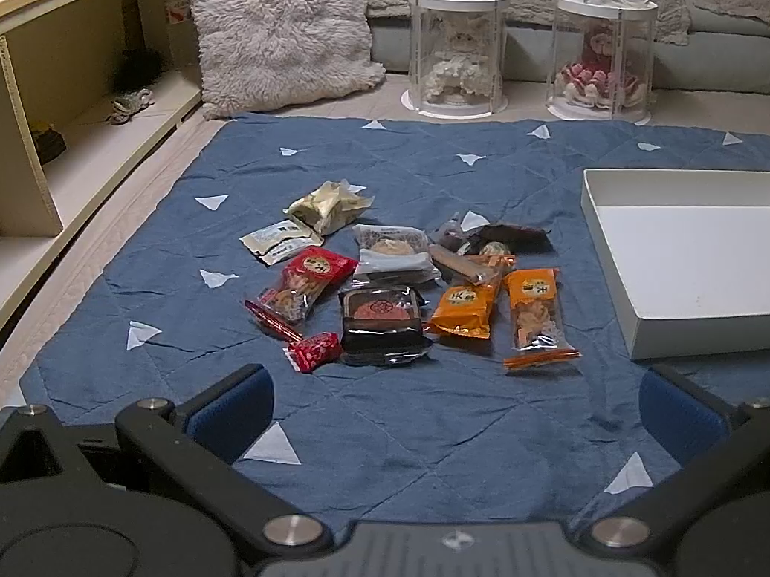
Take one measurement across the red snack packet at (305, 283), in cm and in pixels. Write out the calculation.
Real size ~ 4.4 cm
Opposite edges: (286, 264), (318, 296)
Apparent size = sqrt((318 - 286)**2 + (296 - 264)**2) = 45 px
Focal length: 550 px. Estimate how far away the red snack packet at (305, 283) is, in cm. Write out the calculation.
Depth = focal length * real size / apparent size = 550 * 4.4 / 45 = 53.8 cm
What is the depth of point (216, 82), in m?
0.859
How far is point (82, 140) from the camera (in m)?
0.759
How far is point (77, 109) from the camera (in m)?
0.856
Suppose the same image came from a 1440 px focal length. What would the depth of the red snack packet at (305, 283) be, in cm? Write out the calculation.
Depth = focal length * real size / apparent size = 1440 * 4.4 / 45 = 140.8 cm
